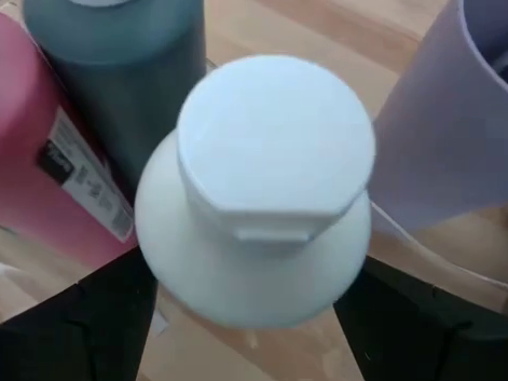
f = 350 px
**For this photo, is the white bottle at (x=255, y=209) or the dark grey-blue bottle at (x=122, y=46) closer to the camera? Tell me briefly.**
The white bottle, I think.

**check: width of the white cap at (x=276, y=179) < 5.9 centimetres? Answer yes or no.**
Yes

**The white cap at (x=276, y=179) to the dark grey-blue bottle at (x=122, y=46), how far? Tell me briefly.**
approx 6 centimetres

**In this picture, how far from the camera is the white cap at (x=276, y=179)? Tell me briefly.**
About 5 centimetres.

